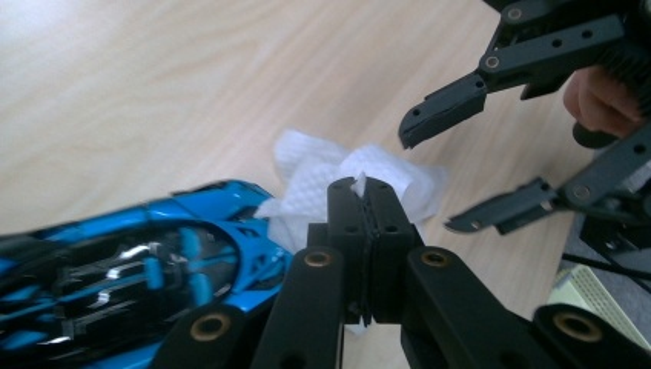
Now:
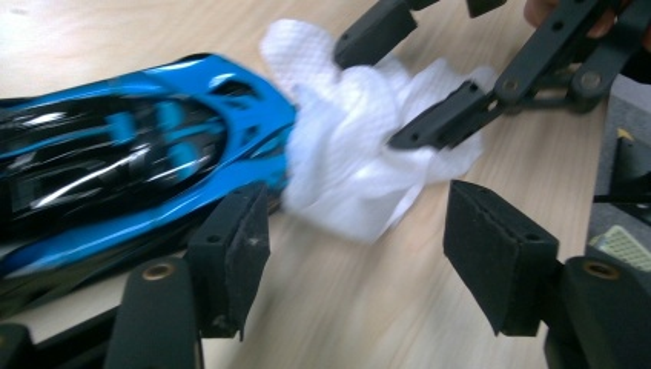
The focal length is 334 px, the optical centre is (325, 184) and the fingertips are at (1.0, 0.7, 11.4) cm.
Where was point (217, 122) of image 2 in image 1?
[231, 251]
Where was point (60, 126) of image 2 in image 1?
[100, 260]
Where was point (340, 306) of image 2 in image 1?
out of view
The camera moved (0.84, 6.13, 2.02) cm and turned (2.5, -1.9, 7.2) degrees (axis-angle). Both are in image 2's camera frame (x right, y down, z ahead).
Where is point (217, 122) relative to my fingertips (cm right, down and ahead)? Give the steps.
Match in image 1: (231, 251)
Lens distortion: small
With the camera's turn undone = (231, 251) rotated by (-2.5, 1.9, -7.2) degrees = (252, 276)
Parallax in y = 276 - 122 = 154 px
Pixels from centre = 276 - 184 = 92 px
Depth = (focal length * move down - pixels from centre * move ahead) / parallax = (334 * 6.13 - 92 * 2.02) / 154 = (2047.42 - 185.84) / 154 = 1861.58 / 154 = 12.1 cm
Right of the camera = (x - centre x) * depth / focal length = (217 - 325) * 12.1 / 334 = -3.9 cm
Down from the camera = (y - centre y) * depth / focal length = (122 - 184) * 12.1 / 334 = -2.2 cm
Offset = (right, down, depth) - fingertips = (-3.9, -2.2, 12.1) - (1.0, 0.7, 11.4) = (-4.9, -2.9, 0.7) cm
Is that point where the fingertips would close? no
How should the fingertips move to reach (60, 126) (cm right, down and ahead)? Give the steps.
Match in image 1: (100, 260)
Lens distortion: small
With the camera's turn undone = (100, 260) rotated by (-2.5, 1.9, -7.2) degrees = (125, 301)
Parallax in y = 301 - 126 = 175 px
Pixels from centre = 301 - 184 = 117 px
Depth = (focal length * move down - pixels from centre * move ahead) / parallax = (334 * 6.13 - 117 * 2.02) / 175 = (2047.42 - 236.34) / 175 = 1811.08 / 175 = 10.3 cm
Right of the camera = (x - centre x) * depth / focal length = (60 - 325) * 10.3 / 334 = -8.2 cm
Down from the camera = (y - centre y) * depth / focal length = (126 - 184) * 10.3 / 334 = -1.8 cm
Offset = (right, down, depth) - fingertips = (-8.2, -1.8, 10.3) - (1.0, 0.7, 11.4) = (-9.2, -2.5, -1.1) cm
Is that point where the fingertips would close? no
